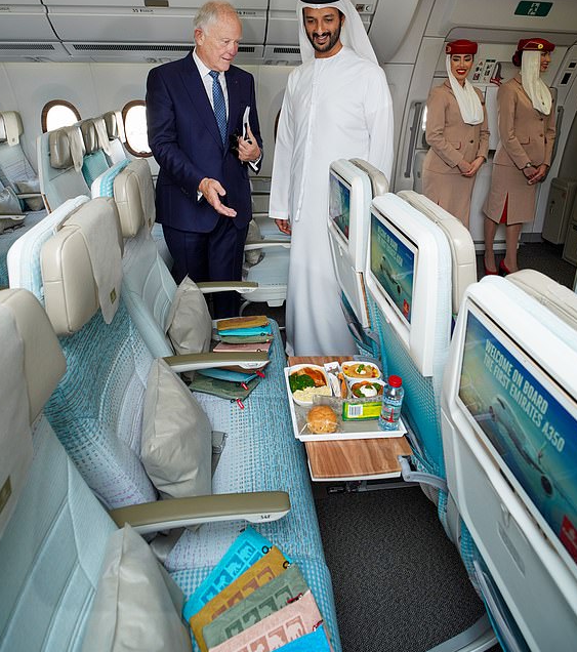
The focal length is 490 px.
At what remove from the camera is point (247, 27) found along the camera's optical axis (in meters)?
3.84

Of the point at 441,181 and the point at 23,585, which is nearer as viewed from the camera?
the point at 23,585

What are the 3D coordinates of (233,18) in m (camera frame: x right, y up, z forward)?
(-0.27, 1.51, 2.36)

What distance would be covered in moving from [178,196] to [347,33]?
52.0 inches

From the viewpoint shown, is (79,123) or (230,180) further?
(79,123)

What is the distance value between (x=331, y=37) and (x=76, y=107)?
138 inches

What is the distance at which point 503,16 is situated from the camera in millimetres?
4470

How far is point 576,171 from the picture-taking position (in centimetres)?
537

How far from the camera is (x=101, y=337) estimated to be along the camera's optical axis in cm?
150

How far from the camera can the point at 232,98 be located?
276 cm

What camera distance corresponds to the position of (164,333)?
2.11 metres

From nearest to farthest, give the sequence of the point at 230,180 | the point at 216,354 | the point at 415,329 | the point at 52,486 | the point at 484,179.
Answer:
the point at 52,486, the point at 415,329, the point at 216,354, the point at 230,180, the point at 484,179

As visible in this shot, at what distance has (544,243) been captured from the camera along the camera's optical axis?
5.96 meters

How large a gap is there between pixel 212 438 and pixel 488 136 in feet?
14.5

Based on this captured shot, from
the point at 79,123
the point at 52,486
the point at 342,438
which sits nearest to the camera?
the point at 52,486

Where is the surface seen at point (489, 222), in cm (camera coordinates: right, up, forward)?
(213, 110, 522)

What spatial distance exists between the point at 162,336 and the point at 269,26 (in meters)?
3.06

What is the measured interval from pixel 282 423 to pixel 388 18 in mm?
3533

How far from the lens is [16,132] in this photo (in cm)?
493

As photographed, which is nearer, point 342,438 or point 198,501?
point 198,501

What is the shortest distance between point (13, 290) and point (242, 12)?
367 cm

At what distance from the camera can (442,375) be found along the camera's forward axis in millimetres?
1235

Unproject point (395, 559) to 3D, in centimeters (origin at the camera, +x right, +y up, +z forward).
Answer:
(43, -94, 201)
